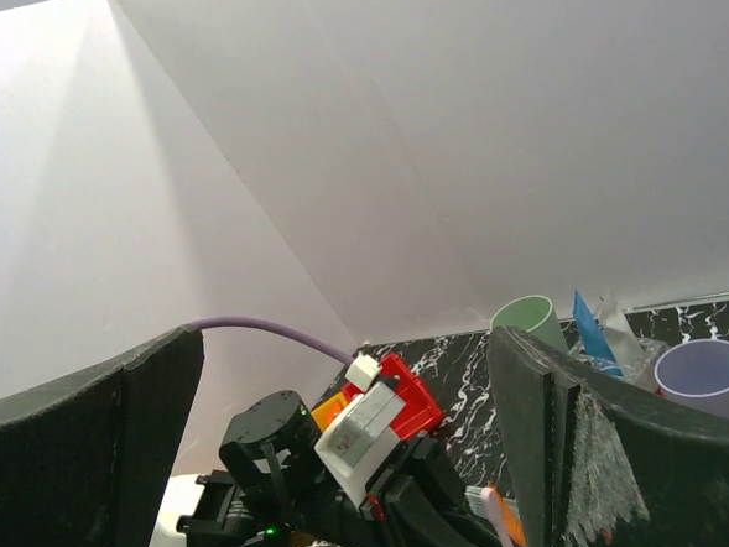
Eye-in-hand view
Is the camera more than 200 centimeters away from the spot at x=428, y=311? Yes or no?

No.

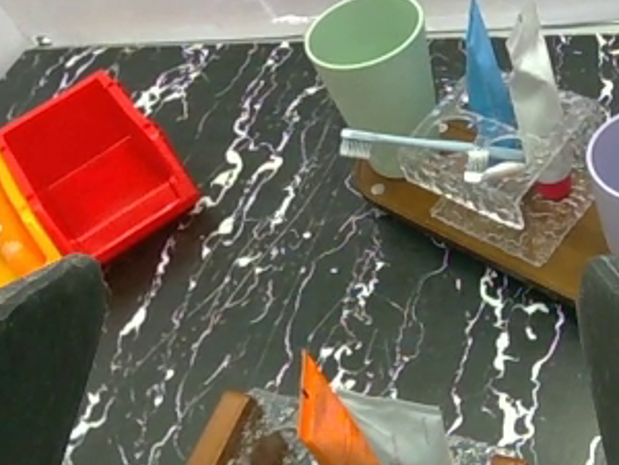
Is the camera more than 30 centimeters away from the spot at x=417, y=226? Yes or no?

Yes.

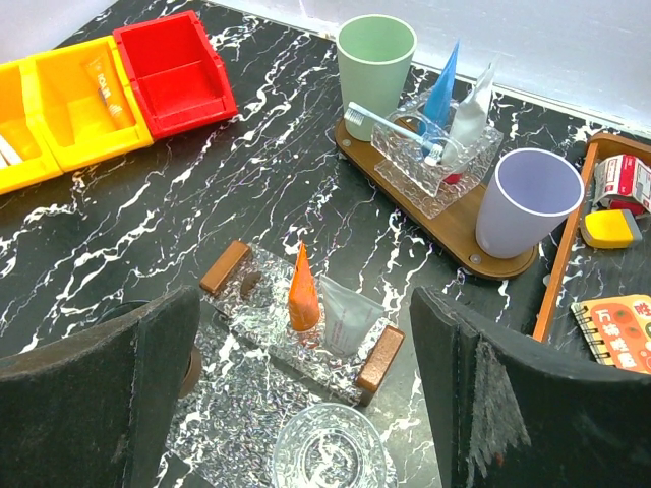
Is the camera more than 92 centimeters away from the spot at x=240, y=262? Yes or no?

No.

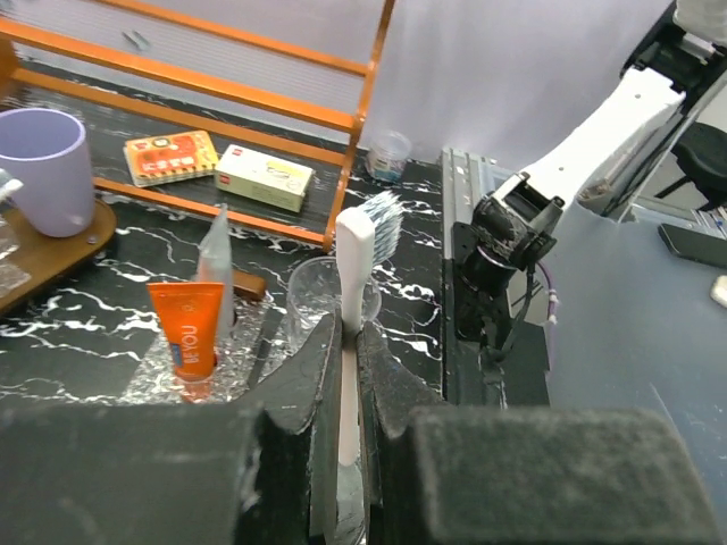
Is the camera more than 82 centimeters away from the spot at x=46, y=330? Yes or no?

No.

